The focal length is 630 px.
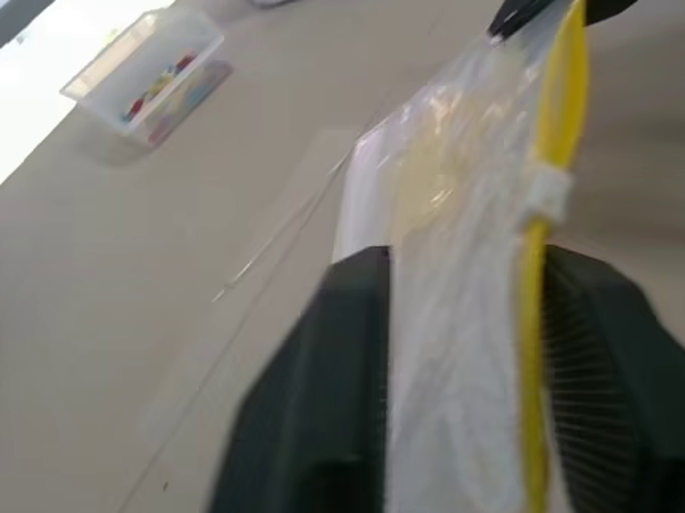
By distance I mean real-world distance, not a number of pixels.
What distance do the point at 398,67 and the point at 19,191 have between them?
1.113 feet

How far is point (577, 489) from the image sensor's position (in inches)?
2.97

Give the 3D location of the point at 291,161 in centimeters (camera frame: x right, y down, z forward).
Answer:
(-2.5, -4.8, 31.9)

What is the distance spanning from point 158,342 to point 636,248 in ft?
0.66

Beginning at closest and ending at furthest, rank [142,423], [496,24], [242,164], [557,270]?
[557,270] → [496,24] → [142,423] → [242,164]

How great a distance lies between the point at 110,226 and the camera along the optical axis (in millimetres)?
387

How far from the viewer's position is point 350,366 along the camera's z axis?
68 millimetres

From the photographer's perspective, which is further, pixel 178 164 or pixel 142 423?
pixel 178 164

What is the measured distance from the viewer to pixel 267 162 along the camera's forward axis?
332mm

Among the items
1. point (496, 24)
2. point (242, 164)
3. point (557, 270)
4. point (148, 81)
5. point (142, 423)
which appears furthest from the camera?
point (148, 81)

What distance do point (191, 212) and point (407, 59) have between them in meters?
0.14

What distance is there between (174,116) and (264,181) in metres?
0.14

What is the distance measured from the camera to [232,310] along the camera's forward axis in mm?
268

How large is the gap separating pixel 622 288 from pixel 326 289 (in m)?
0.04

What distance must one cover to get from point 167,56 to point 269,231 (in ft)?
0.76

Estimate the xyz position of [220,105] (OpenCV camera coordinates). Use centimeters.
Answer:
(-7.9, -9.9, 41.1)

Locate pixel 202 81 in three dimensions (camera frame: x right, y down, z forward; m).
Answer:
(-0.094, -0.118, 0.423)

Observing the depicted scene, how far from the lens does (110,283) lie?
1.121 ft

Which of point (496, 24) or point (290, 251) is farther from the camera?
point (290, 251)

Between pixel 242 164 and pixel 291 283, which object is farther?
pixel 242 164

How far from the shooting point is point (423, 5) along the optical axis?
345 mm

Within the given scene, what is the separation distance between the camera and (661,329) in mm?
69

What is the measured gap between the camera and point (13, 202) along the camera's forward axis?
1.634 ft
